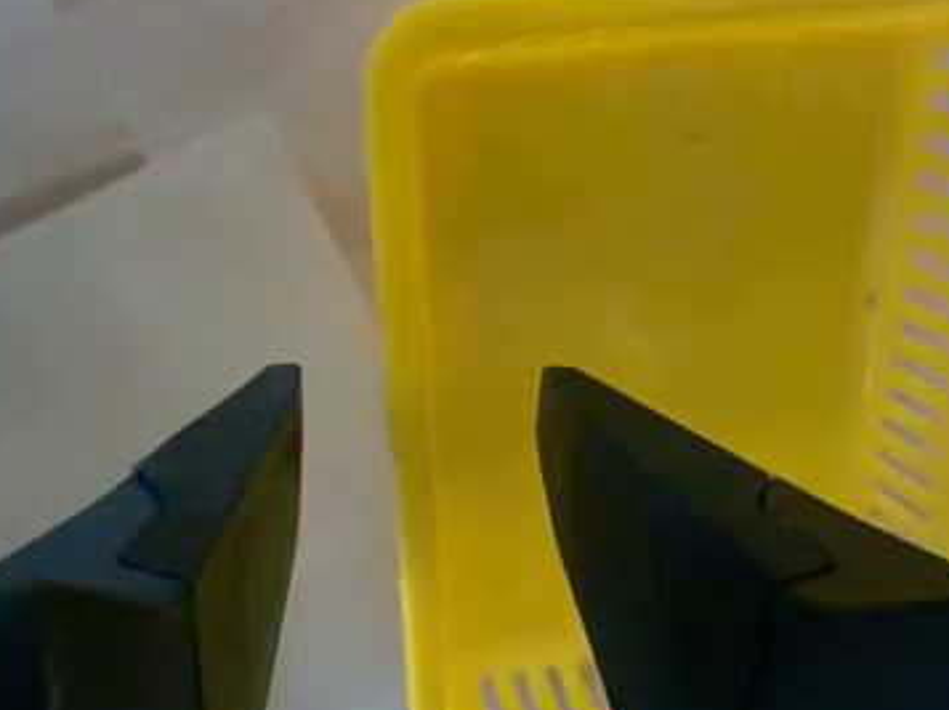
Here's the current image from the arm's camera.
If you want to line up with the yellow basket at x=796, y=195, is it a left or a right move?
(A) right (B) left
A

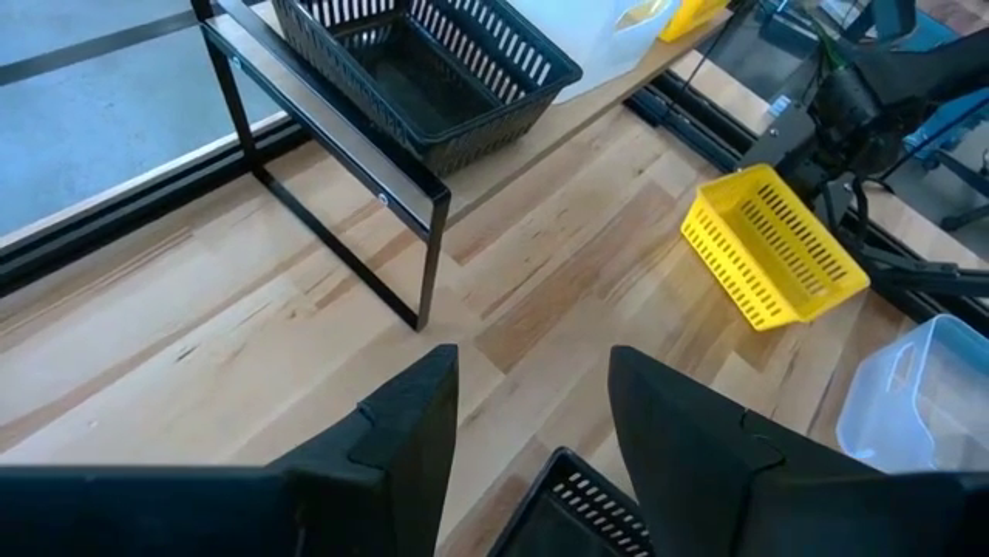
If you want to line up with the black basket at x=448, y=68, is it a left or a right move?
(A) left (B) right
A

